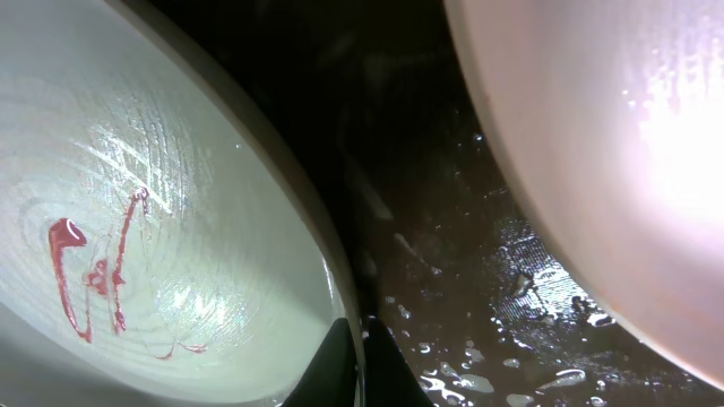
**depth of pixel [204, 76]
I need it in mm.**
I'd estimate 70 millimetres.

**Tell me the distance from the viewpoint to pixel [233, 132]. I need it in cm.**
Pixel [233, 132] sits about 7.4 centimetres away.

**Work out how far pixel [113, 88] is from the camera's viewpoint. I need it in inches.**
Pixel [113, 88] sits about 3.0 inches away.

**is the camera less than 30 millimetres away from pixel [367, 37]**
no

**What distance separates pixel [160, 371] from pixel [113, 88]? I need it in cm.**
Estimated: 10.0 centimetres.

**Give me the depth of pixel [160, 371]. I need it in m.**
The depth is 0.128 metres.

